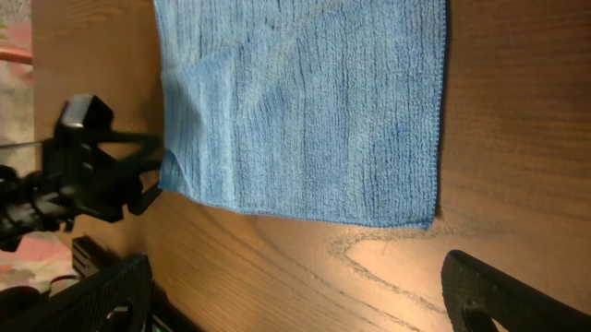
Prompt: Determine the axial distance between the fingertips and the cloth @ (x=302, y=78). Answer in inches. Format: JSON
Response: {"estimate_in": 6.7}

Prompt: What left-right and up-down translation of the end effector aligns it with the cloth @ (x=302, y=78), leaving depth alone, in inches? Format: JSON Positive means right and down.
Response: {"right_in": 0.3, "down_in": -1.4}

